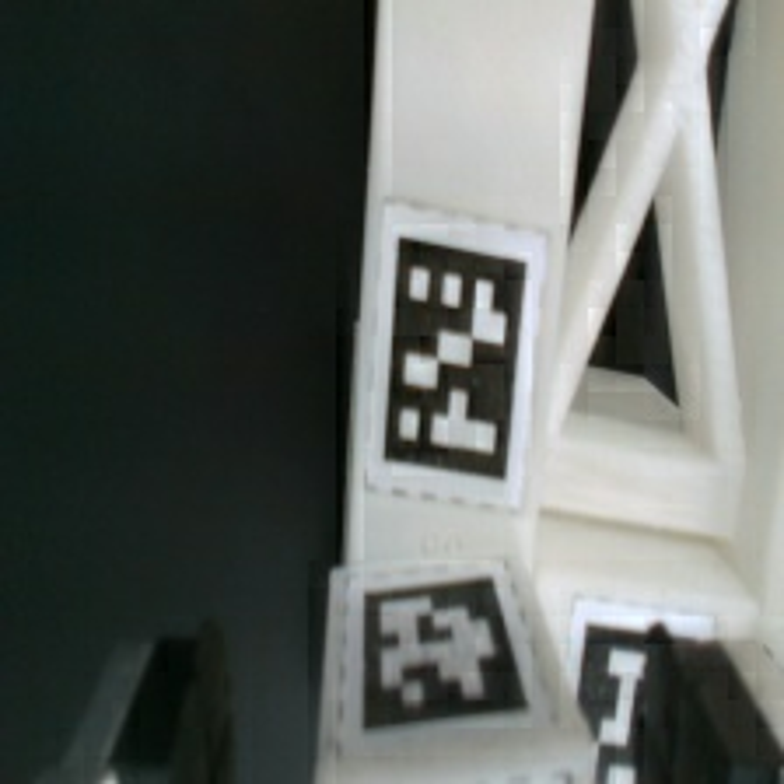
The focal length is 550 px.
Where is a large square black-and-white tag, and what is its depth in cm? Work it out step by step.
Location: (460, 299)
Endpoints: (375, 349), (529, 363)
Size in pixels = √((529 − 375)² + (363 − 349)²) = 155 px
Physical size ≈ 2.3 cm
Distance = focal length × physical size / size in pixels = 550 × 2.3 / 155 = 8.2 cm
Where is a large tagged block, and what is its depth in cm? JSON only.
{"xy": [432, 673], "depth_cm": 7.1}
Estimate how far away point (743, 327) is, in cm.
10.1
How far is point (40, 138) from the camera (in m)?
0.168
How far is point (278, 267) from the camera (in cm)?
17.8
